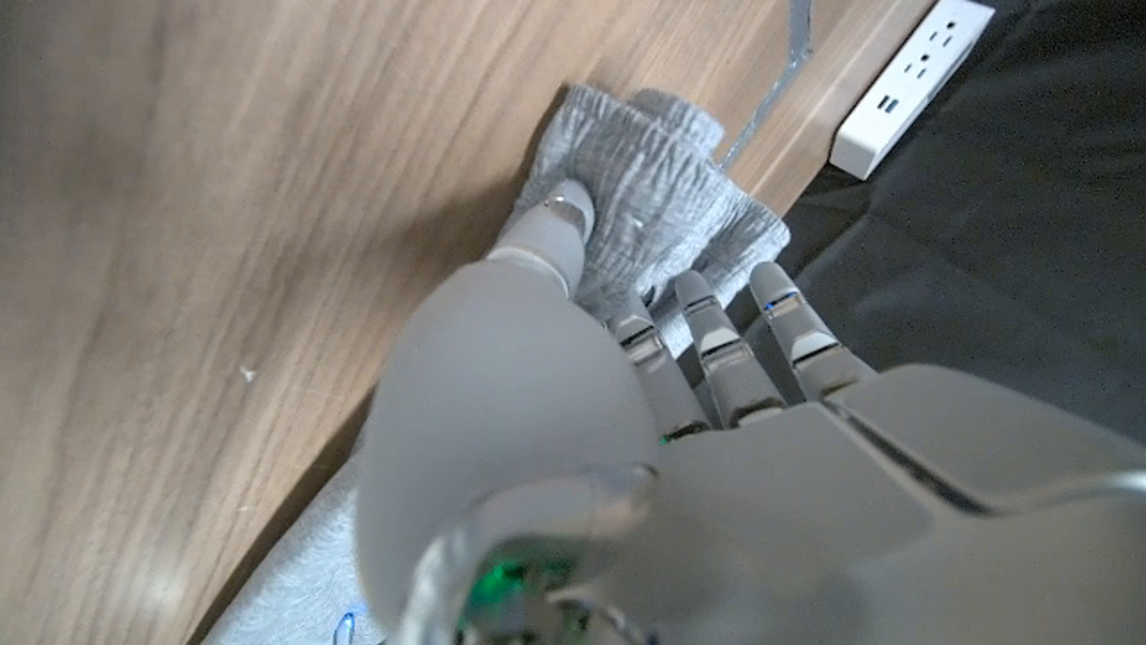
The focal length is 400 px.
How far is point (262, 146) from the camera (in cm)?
9.0
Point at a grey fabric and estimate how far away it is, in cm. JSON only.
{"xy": [683, 223], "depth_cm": 12.6}
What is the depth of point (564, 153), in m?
0.13
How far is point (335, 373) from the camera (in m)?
0.15
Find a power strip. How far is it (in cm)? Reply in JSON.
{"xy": [928, 60], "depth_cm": 38.0}
